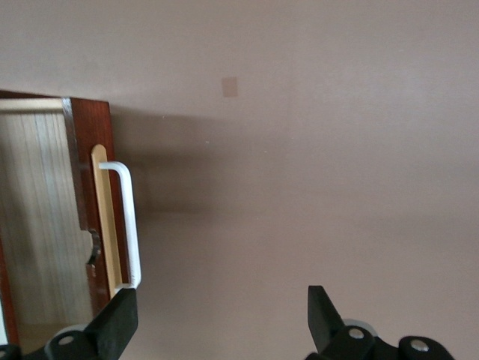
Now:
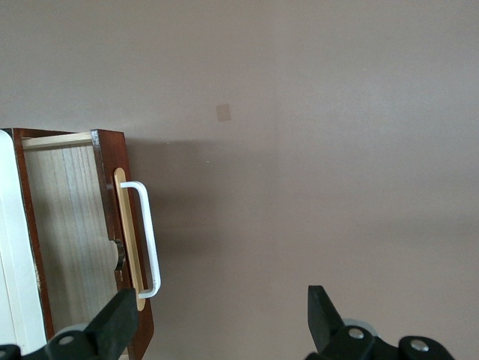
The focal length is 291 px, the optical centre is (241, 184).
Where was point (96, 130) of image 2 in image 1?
[68, 99]
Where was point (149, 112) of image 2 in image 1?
[144, 78]
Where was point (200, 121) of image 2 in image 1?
[202, 95]
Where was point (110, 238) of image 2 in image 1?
[82, 228]
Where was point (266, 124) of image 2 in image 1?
[278, 105]
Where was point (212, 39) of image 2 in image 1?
out of view
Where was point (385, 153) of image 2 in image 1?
[410, 152]
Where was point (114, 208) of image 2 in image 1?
[90, 193]
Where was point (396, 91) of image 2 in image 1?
[435, 79]
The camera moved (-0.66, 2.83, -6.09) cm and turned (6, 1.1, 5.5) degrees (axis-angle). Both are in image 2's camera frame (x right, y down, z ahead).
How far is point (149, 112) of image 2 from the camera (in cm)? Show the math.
In image 1: (144, 78)
Lens distortion: small
Without the rotation = (144, 78) rotated by (-6, -1.1, -5.5) degrees = (133, 120)
Shift in x = 133 - 149 = -16 px
Pixels from centre = 133 - 241 = -108 px
Depth = (focal length * move right - pixels from centre * move ahead) / shift = (291 * (-0.66) - (-108) * (-6.09)) / (-16) = (-192.06 - 657.72) / (-16) = -849.78 / (-16) = 53.1 cm
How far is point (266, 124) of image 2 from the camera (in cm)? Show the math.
In image 1: (278, 105)
Lens distortion: small
Without the rotation = (278, 105) rotated by (-6, -1.1, -5.5) degrees = (265, 134)
Shift in y = 134 - 124 = 10 px
Pixels from centre = 134 - 184 = -50 px
Depth = (focal length * move down - pixels from centre * move ahead) / shift = (291 * 2.83 - (-50) * (-6.09)) / 10 = (823.53 - 304.5) / 10 = 519.03 / 10 = 51.9 cm
